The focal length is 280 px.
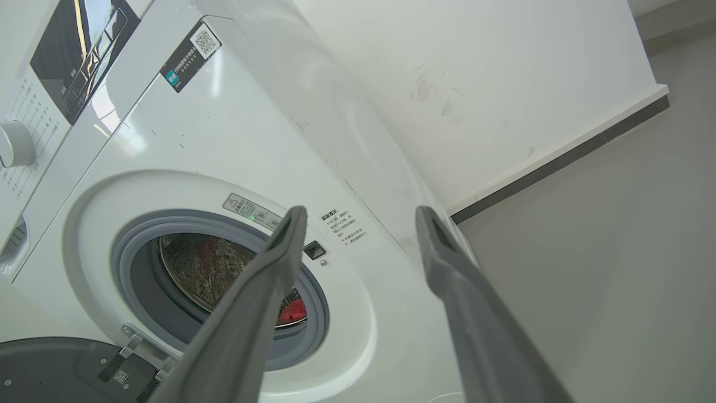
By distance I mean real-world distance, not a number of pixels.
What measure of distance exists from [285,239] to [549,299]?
2.292ft

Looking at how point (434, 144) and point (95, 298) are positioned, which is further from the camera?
point (434, 144)

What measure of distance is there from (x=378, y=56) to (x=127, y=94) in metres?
0.643

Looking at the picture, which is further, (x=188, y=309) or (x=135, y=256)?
(x=188, y=309)

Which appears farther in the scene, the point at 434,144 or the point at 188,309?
the point at 434,144

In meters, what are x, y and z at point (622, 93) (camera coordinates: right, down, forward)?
(0.740, -0.288, 0.731)

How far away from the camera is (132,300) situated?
0.438 meters

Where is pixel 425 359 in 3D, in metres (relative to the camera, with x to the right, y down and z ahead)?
(0.104, 0.240, 0.407)

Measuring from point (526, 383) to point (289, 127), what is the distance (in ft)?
0.812

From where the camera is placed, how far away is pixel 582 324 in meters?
0.509

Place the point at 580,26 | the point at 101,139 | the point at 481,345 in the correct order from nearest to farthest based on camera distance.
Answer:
the point at 481,345
the point at 101,139
the point at 580,26

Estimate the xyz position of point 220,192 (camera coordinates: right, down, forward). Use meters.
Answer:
(-0.158, -0.006, 0.321)

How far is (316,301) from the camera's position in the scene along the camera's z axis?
1.283ft

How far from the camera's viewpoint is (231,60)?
0.772 ft

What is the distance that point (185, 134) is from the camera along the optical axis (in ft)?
0.893

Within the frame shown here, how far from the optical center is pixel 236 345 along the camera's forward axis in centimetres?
6.1

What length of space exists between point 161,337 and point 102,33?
18.88 inches

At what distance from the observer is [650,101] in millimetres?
722

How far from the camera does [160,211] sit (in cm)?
34.5

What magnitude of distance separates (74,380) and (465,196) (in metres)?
1.009

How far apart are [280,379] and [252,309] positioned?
0.548m

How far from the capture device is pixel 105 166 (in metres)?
0.302

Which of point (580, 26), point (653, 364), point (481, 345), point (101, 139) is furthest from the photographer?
point (580, 26)
